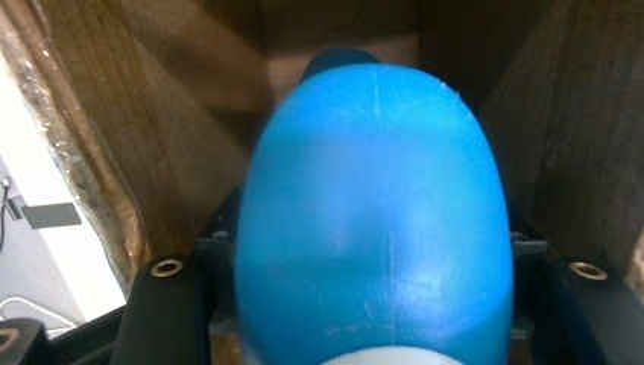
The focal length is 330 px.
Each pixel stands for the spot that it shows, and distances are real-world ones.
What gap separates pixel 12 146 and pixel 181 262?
0.946 feet

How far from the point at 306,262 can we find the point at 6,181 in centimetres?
35.0

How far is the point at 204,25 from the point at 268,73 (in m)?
0.087

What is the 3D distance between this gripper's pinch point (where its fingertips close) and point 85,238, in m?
0.284

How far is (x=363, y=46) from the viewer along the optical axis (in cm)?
19.8

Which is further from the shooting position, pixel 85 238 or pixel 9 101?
pixel 85 238

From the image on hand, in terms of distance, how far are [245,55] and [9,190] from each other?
283 millimetres

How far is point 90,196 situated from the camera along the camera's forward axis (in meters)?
0.061

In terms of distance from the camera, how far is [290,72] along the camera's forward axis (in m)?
0.204

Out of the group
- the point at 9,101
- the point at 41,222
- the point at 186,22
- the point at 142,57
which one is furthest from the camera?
the point at 41,222

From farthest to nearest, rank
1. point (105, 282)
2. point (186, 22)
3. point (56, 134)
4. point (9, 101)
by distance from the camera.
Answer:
1. point (105, 282)
2. point (9, 101)
3. point (186, 22)
4. point (56, 134)

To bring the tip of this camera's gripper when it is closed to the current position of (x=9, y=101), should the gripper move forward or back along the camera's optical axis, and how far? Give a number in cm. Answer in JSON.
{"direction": "forward", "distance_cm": 13.0}

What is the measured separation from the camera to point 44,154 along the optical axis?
0.850 ft

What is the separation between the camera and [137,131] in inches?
2.93

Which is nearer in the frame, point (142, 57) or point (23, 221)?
point (142, 57)

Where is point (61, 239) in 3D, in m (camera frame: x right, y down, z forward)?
(-0.233, 0.050, 0.292)

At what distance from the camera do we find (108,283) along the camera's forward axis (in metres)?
0.307

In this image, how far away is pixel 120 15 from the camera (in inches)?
2.80

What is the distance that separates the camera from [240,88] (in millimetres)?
149

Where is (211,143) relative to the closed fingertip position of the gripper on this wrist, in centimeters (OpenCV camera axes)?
(-4.8, -2.1, 0.1)

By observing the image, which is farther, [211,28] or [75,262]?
[75,262]

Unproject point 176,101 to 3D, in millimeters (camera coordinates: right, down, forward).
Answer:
(-41, -23, 93)

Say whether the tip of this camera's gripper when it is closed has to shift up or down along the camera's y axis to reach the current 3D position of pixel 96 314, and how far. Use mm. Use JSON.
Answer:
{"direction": "down", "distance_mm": 122}

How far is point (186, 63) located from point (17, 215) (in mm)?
320

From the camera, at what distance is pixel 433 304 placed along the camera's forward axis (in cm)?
6.3

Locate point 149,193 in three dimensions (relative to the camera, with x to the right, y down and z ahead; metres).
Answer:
(-0.041, 0.002, 0.077)

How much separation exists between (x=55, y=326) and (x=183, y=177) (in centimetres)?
38.3
